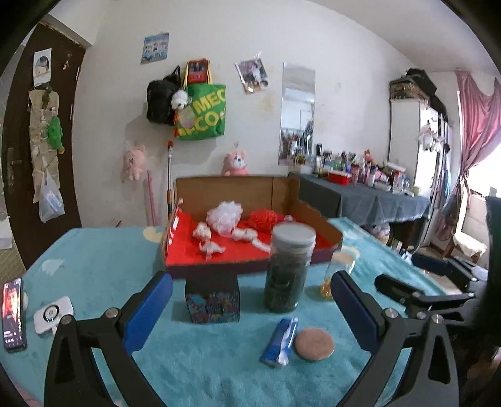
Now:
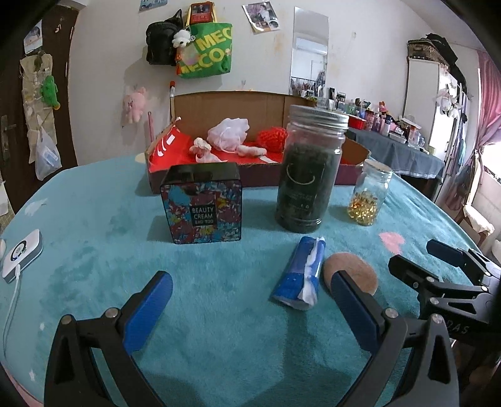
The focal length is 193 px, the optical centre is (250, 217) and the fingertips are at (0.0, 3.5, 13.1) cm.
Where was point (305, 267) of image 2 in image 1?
[282, 341]
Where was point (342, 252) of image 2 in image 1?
[310, 327]
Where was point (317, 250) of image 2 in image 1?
[290, 329]
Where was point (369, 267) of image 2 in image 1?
[329, 337]
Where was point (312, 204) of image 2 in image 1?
[288, 297]
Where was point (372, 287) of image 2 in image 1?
[328, 351]
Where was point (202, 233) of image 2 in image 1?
[212, 318]
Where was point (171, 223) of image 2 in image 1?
[191, 312]
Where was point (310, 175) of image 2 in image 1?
[286, 280]
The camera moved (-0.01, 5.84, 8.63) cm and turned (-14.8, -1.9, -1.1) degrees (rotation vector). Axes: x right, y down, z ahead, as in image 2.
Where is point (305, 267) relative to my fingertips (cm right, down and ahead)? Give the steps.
Match in image 1: (282, 341)
Lens distortion: too large to triangulate
Depth ≈ 14.3 cm
Right of the camera ≈ 4.3 cm
Down from the camera ≈ 4.0 cm
Offset = (right, down, depth) - fingertips = (4.3, 4.0, 14.3) - (0.0, 3.5, 13.1) = (4.3, 0.5, 1.2) cm
Would closing now pinch that exact spot? maybe
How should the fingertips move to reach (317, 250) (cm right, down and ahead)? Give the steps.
Match in image 1: (290, 329)
Lens distortion: too large to triangulate
Depth ≈ 15.9 cm
Right of the camera ≈ 5.8 cm
Down from the camera ≈ 2.9 cm
Offset = (right, down, depth) - fingertips = (5.8, 2.9, 15.9) - (0.0, 3.5, 13.1) = (5.8, -0.6, 2.8) cm
Would closing now pinch that exact spot? no
